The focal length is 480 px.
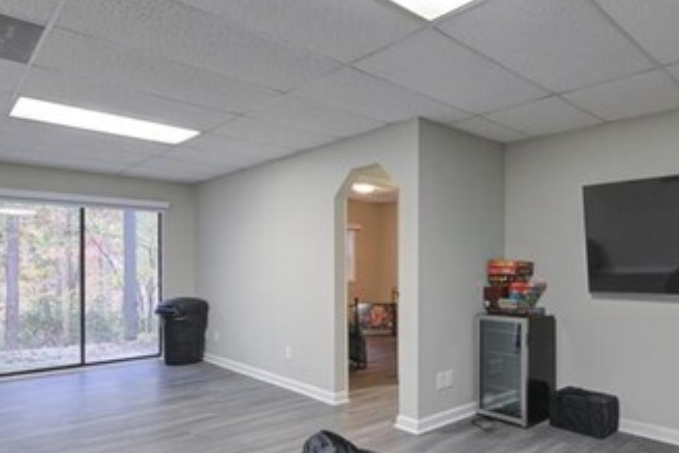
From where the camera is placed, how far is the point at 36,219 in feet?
20.6

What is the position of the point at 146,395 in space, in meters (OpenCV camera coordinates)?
(-1.85, 1.70, 4.94)

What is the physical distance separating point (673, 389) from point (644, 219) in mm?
1263

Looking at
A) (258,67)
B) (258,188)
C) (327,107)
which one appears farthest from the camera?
(258,188)

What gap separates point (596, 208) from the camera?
3567 mm

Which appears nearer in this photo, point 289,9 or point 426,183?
point 289,9

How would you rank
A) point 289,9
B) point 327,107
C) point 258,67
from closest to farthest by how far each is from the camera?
point 289,9, point 258,67, point 327,107

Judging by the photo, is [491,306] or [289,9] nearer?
[289,9]

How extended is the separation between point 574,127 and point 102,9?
129 inches

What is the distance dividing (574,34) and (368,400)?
3585 mm

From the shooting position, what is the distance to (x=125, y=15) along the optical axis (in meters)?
2.42

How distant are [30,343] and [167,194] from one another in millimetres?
2397

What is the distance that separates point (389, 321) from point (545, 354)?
16.4 ft

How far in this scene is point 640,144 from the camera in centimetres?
345

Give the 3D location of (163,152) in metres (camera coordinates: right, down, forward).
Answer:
(-1.70, -0.70, 5.20)

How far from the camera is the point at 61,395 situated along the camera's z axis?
5026 mm

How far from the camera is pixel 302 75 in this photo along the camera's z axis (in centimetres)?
302

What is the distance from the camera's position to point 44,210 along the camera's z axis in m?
6.32

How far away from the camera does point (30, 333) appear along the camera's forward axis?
618cm

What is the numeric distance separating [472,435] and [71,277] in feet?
17.2

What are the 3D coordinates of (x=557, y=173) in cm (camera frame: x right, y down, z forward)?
(190, -44, 398)

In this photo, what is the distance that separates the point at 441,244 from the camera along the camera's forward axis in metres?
3.87
